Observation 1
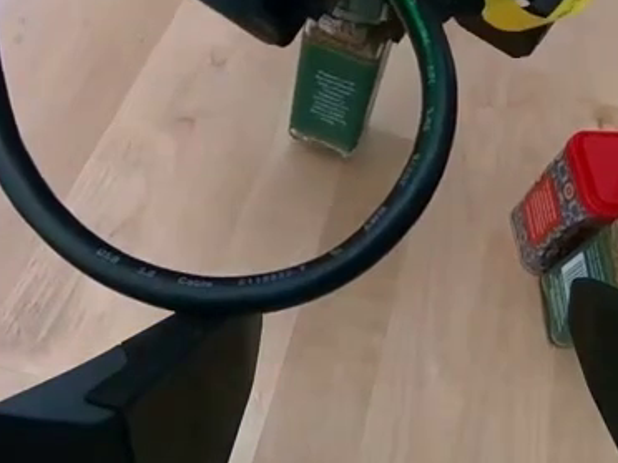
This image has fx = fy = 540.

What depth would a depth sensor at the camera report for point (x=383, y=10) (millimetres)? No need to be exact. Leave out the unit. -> 238
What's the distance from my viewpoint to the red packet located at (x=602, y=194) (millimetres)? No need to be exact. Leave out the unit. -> 232
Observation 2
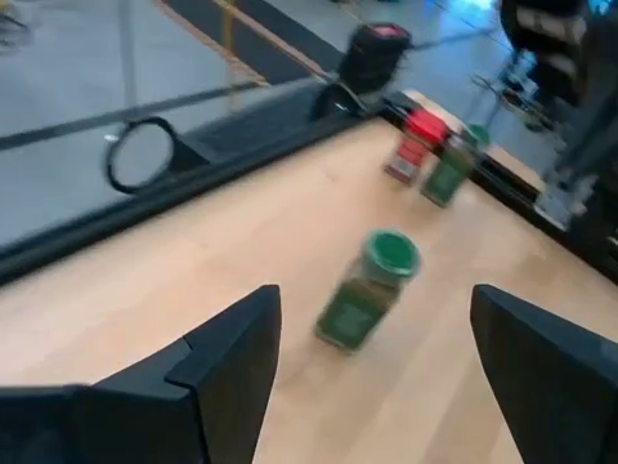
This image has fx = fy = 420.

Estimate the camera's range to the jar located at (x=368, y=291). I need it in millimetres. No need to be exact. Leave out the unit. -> 294
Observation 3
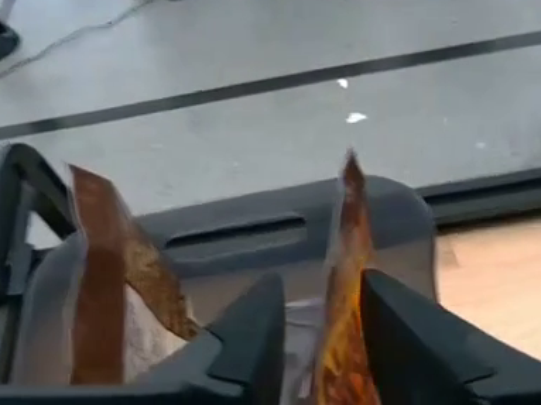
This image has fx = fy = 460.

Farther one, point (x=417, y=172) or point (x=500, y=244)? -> point (x=417, y=172)
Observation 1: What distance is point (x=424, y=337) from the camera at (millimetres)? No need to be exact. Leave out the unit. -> 283
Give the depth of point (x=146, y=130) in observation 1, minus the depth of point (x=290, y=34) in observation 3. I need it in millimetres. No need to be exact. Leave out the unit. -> -1419
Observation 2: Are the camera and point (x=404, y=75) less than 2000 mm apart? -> Nope.
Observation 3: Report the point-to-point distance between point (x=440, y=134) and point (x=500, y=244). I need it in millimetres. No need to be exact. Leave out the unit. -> 1205
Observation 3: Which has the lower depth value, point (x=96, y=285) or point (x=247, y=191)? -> point (x=96, y=285)
